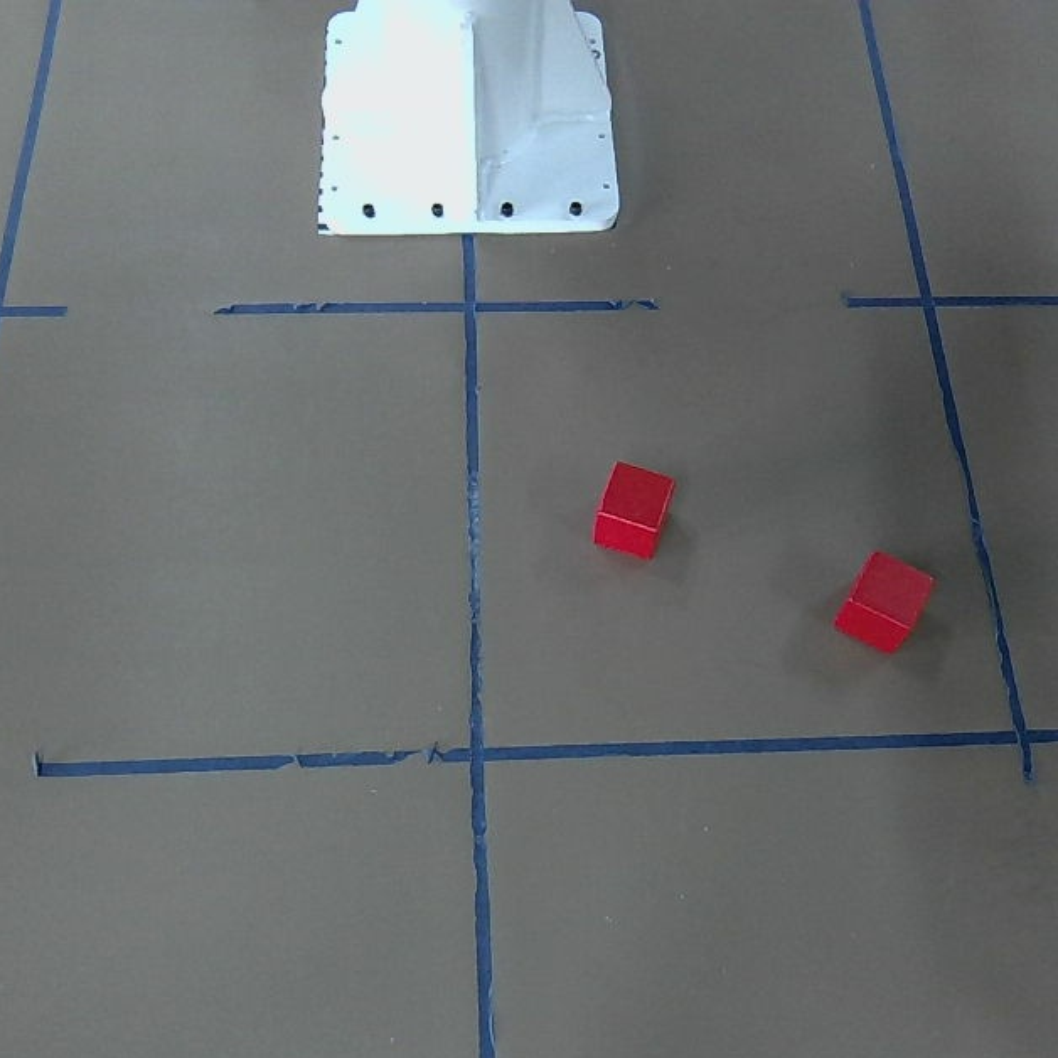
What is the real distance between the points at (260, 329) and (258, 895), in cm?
47.0
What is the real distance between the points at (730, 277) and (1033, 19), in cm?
47.7
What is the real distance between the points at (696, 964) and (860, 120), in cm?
79.9
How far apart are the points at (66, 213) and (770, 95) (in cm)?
65.8
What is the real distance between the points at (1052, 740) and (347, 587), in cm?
53.4
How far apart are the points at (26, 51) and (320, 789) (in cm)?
77.4
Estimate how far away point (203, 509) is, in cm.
90.2
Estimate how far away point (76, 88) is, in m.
1.072
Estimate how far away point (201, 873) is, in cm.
79.0
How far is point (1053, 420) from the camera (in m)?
0.973
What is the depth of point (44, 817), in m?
0.804
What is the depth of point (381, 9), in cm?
96.5
